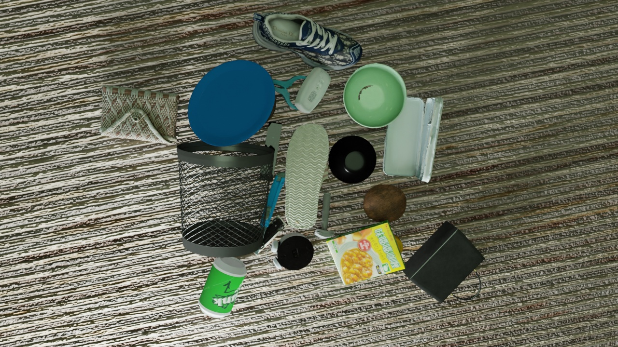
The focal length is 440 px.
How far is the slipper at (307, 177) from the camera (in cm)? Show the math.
Opposite edges: (312, 123), (296, 229)
True size across the view: about 26.8 cm
Size in pixels = sqrt((312 - 296)^2 + (229 - 123)^2) = 107 px
Distance = focal length * true size / size in pixels = 440 * 26.8 / 107 = 110.2 cm
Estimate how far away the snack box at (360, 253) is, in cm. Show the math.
Opposite edges: (335, 264), (397, 244)
True size across the view: about 16.8 cm
Size in pixels = sqrt((397 - 335)^2 + (264 - 244)^2) = 65 px
Distance = focal length * true size / size in pixels = 440 * 16.8 / 65 = 113.7 cm
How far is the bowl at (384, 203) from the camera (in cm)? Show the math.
Opposite edges: (363, 203), (406, 203)
True size across the view: about 11.2 cm
Size in pixels = 406 - 363 = 43 px
Distance = focal length * true size / size in pixels = 440 * 11.2 / 43 = 114.6 cm
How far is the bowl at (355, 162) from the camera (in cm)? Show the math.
Opposite edges: (328, 159), (376, 159)
True size across the view: about 12.1 cm
Size in pixels = 376 - 328 = 48 px
Distance = focal length * true size / size in pixels = 440 * 12.1 / 48 = 110.9 cm
